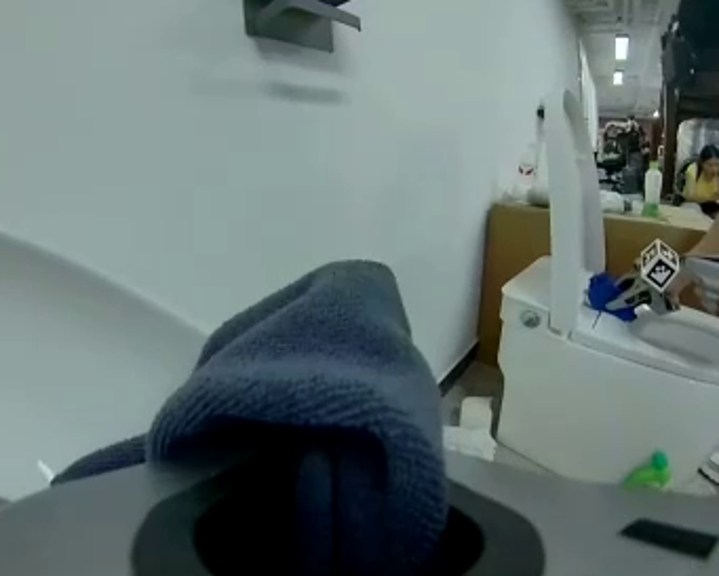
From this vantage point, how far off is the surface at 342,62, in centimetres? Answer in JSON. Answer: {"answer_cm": 47.0}
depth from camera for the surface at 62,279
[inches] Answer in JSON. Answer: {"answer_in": 9.8}
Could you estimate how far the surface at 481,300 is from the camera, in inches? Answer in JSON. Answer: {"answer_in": 47.6}
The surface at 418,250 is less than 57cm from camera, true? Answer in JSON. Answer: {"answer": false}
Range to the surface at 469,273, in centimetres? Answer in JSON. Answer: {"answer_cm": 106.5}
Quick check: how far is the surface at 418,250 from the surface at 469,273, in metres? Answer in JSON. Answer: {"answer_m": 0.374}
